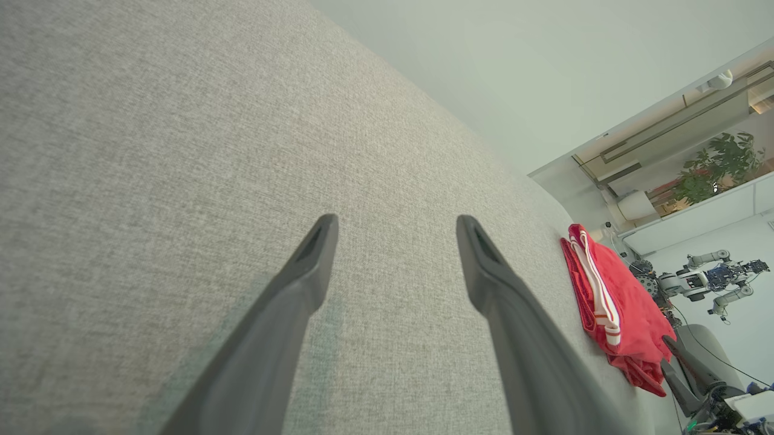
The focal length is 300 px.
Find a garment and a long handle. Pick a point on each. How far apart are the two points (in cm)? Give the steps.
Garment: at (624, 322), depth ≈ 34.5 cm
Long handle: at (234, 402), depth ≈ 5.1 cm
Difference across the image ≈ 32.9 cm
Depth difference = 34.5 - 5.1 = 29.4 cm
Distance = √(difference across the image² + depth difference²) = √(32.9² + 29.4²) = 44.1 cm
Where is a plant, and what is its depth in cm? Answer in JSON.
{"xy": [697, 186], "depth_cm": 319.2}
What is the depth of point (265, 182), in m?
0.144
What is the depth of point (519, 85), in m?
0.688
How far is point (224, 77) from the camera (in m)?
0.156
